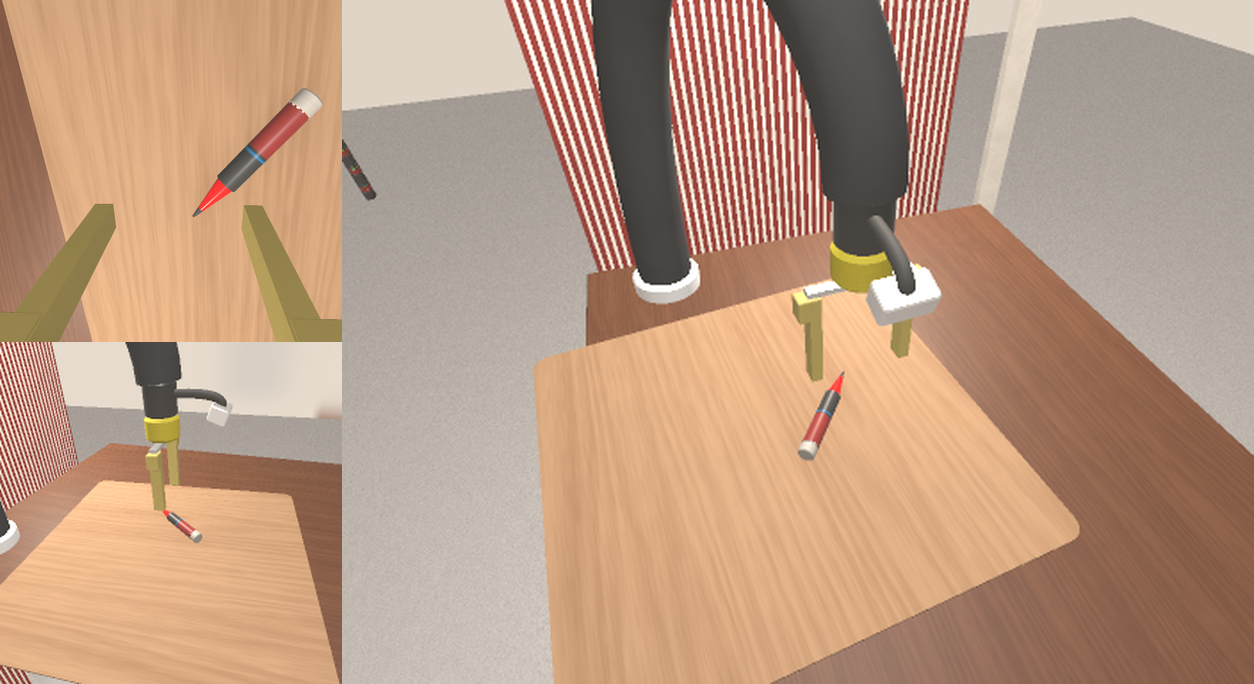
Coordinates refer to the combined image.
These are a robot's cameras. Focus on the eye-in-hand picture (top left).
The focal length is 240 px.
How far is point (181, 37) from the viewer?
15.8 cm

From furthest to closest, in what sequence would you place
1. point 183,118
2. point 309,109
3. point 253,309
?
point 253,309 → point 183,118 → point 309,109

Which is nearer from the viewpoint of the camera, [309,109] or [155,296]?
[309,109]

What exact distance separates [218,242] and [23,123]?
180 millimetres

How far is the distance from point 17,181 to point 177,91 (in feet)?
0.488

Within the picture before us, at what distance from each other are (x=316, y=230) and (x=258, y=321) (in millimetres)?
112

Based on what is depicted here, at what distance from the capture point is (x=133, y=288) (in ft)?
0.765

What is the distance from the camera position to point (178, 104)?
0.565 feet

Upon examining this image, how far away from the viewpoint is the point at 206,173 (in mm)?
188

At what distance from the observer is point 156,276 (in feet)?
0.743

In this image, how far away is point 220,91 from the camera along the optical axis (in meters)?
0.167

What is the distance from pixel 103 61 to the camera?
167mm

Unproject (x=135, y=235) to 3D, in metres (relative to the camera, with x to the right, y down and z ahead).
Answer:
(-0.030, 0.056, 0.213)

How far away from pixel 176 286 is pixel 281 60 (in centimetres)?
20.6

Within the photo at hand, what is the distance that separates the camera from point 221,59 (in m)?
0.160

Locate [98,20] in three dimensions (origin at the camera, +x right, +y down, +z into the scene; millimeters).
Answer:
(-46, -96, 159)

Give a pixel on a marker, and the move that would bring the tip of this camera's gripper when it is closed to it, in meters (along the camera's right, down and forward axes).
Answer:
(263, 146), offset (0.057, -0.047, -0.007)

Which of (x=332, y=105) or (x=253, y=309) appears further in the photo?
(x=253, y=309)
